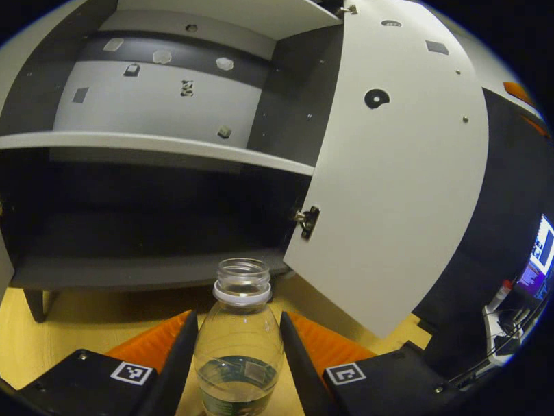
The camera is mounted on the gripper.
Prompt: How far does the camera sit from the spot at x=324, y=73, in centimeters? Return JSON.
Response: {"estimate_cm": 35.4}

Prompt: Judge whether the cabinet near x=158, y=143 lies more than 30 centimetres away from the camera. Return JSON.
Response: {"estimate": false}

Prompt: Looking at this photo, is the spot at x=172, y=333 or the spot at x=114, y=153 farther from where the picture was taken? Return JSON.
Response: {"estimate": "spot at x=114, y=153"}

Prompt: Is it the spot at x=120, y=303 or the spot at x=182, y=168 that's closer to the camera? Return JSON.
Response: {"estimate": "spot at x=120, y=303"}

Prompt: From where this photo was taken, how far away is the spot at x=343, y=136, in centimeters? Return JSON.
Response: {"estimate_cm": 30.8}

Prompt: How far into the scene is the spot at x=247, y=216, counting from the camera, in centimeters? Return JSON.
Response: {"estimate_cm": 48.9}

